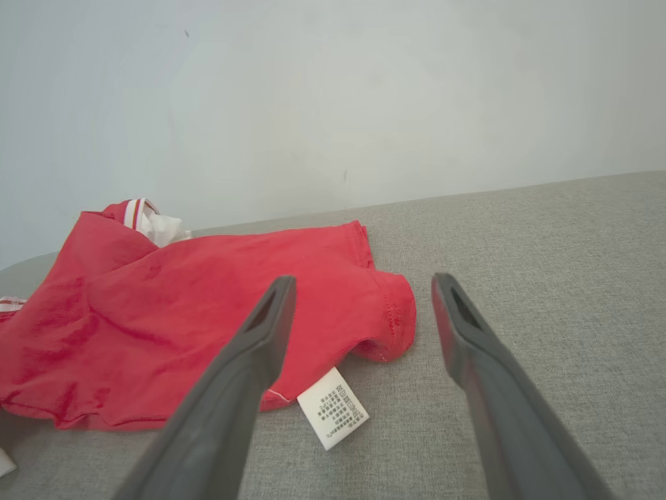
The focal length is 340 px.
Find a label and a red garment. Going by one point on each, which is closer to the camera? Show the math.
Label: at (330, 405), depth ≈ 17.7 cm
Red garment: at (92, 359), depth ≈ 23.8 cm
Comparison: 17.7 < 23.8
Answer: label
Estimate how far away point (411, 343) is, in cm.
20.0
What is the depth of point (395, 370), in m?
0.201
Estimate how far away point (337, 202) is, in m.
0.610
